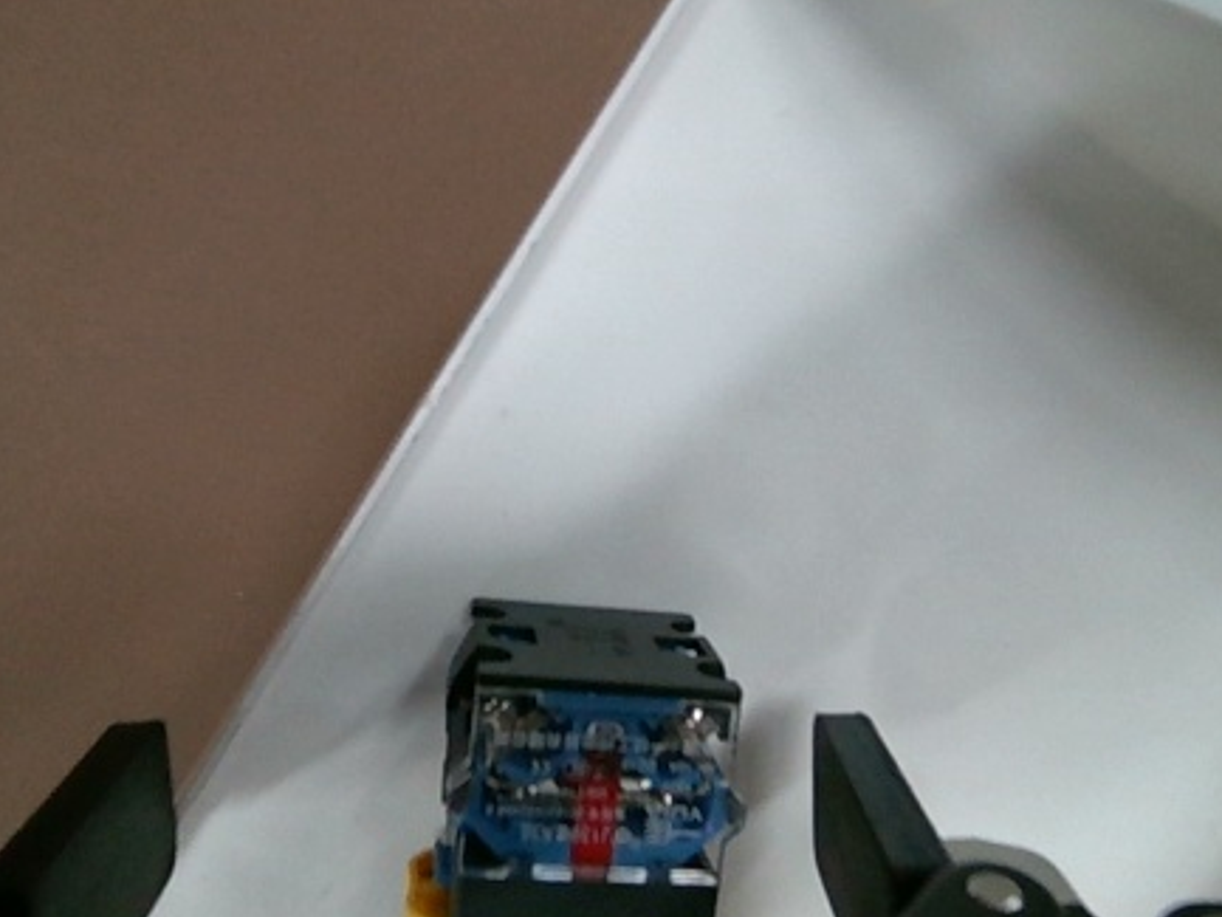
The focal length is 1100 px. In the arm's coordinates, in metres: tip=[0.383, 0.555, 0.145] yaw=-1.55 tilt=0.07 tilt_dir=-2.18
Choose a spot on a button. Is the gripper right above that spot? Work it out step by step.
Button: at (591, 766)
Where the gripper would land: (493, 737)
Offset right in the picture: about 0.012 m
Offset up in the picture: about 0.012 m, after correcting for the viewing angle (in raw pixels, the point is below the landing spot)
Picture right, in the arm's axes = (cos(yaw), sin(yaw)) = (cos(-1.55), sin(-1.55)) = (0.021, -1.000)
Picture up, in the arm's axes = (-sin(yaw), cos(yaw)) = (1.000, 0.021)
Move = offset right * picture right + offset up * picture up = 0.012 * (0.021, -1.000) + 0.012 * (1.000, 0.021) = (0.012, -0.012) m
Target = tip + move = (0.383, 0.555) + (0.012, -0.012) = (0.395, 0.543) m
Distance to move = sqrt(0.012^2 + (-0.012)^2) = 0.017 m
Lined up (within 0.02 m)? 0.017 < 0.02, so yes
